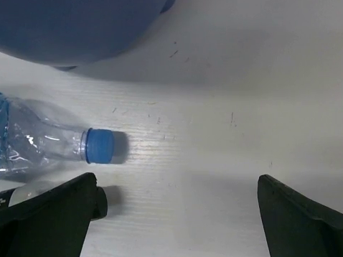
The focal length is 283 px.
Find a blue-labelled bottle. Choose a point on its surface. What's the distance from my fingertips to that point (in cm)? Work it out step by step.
Where the fingertips would meet: at (175, 180), depth ≈ 14.9 cm
Blue-labelled bottle: at (15, 143), depth ≈ 24.7 cm
Forward = object depth − fingertip depth = 24.7 − 14.9 = 9.8 cm
Right of the fingertips ≈ -14.5 cm
Down from the fingertips ≈ -2.0 cm
Straight-line distance = √(forward² + right² + down²) = √(9.8² + (-14.5)² + (-2.0)²) = 17.6 cm
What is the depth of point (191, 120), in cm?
27.1
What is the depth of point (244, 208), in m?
0.262
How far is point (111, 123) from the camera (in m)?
0.280
